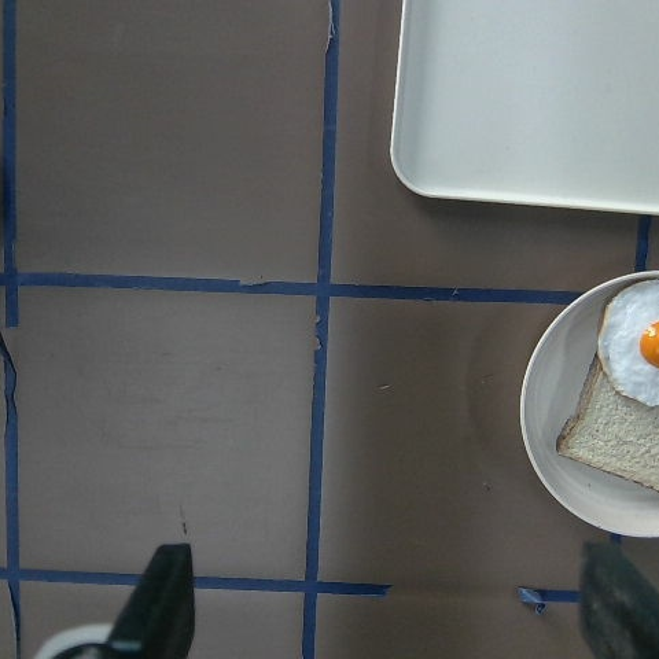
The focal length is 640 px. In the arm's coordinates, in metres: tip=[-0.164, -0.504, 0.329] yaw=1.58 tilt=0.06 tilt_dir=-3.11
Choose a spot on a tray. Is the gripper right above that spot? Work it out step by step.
Tray: at (604, 106)
Going straight down, the gripper lands at: (352, 384)
Offset right in the picture ≈ 0.191 m
Offset up in the picture ≈ 0.204 m
Picture right, in the arm's axes = (cos(yaw), sin(yaw)) = (cos(1.58), sin(1.58)) = (-0.009, 1.000)
Picture up, in the arm's axes = (-sin(yaw), cos(yaw)) = (-1.000, -0.009)
Move = offset right · picture right + offset up · picture up = 0.191 · (-0.009, 1.000) + 0.204 · (-1.000, -0.009) = (-0.206, 0.189) m
New position = tip + move = (-0.164, -0.504) + (-0.206, 0.189) = (-0.370, -0.315) m
Length of the move = √((-0.206)² + 0.189²) = 0.280 m
Lined up (within 0.02 m)? 0.280 ≥ 0.02, so no
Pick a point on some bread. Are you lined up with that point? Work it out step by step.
Bread: at (655, 446)
Going straight down, the gripper lands at: (352, 384)
Offset right in the picture ≈ 0.226 m
Offset up in the picture ≈ -0.050 m
Picture right, in the arm's axes = (cos(yaw), sin(yaw)) = (cos(1.58), sin(1.58)) = (-0.009, 1.000)
Picture up, in the arm's axes = (-sin(yaw), cos(yaw)) = (-1.000, -0.009)
Move = offset right · picture right + offset up · picture up = 0.226 · (-0.009, 1.000) + (-0.050) · (-1.000, -0.009) = (0.048, 0.226) m
New position = tip + move = (-0.164, -0.504) + (0.048, 0.226) = (-0.116, -0.278) m
Length of the move = √(0.048² + 0.226²) = 0.231 m
Lined up (within 0.02 m)? 0.231 ≥ 0.02, so no
